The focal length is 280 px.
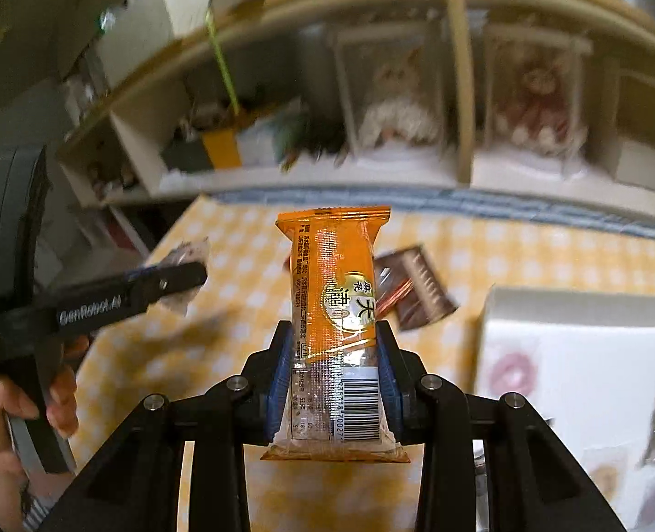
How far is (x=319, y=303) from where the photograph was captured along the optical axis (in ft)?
0.37

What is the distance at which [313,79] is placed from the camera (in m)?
0.53

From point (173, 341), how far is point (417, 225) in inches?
11.76

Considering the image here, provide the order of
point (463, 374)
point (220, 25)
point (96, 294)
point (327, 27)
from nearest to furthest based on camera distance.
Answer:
1. point (96, 294)
2. point (463, 374)
3. point (220, 25)
4. point (327, 27)

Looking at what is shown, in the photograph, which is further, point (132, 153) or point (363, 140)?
point (132, 153)

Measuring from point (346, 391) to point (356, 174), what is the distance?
1.169ft

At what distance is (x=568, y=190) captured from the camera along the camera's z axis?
27.1cm

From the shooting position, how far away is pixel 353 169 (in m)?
0.41

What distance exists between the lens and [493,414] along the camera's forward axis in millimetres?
63

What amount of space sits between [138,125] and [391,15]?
1.986 feet

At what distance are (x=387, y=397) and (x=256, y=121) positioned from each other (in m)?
0.52

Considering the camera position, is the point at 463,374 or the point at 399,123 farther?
the point at 399,123

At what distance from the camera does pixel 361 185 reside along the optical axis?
37.2 centimetres

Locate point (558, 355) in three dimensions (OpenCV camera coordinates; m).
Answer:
(0.194, 0.078, 0.171)

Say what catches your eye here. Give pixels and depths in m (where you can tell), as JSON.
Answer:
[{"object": "white box", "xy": [590, 359]}, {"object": "long orange snack packet", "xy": [335, 285], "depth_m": 0.115}]

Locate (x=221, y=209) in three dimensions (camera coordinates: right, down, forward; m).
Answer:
(-0.163, -0.085, 0.405)

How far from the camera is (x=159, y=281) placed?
0.483 feet

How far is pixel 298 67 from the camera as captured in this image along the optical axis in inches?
20.47
